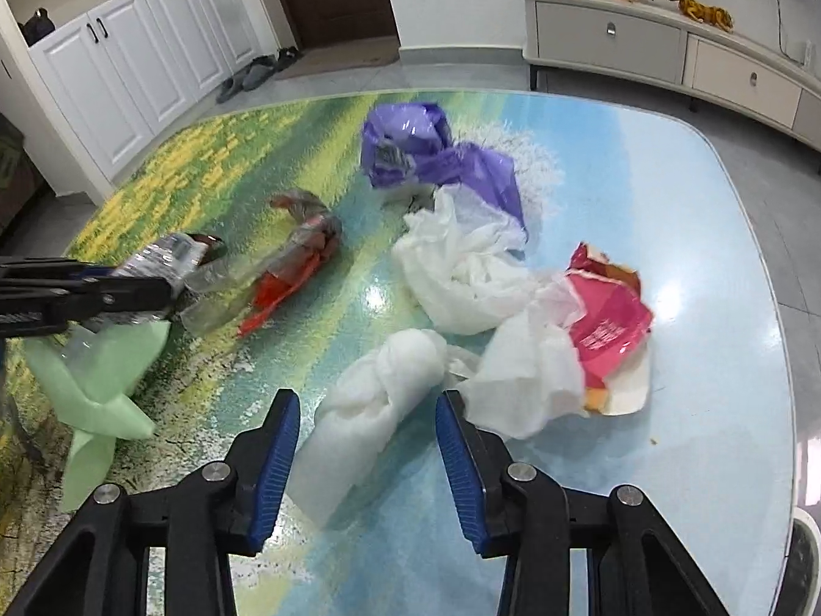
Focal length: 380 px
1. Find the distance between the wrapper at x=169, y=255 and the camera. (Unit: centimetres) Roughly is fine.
19 cm
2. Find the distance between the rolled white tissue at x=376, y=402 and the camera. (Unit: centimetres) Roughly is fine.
11 cm
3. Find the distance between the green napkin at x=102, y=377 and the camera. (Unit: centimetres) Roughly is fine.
14 cm
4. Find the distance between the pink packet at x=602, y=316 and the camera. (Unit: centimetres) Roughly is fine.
11 cm
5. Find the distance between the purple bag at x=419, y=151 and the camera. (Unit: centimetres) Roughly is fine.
16 cm
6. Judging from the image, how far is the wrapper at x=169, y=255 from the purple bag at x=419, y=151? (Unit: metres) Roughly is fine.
0.14 m
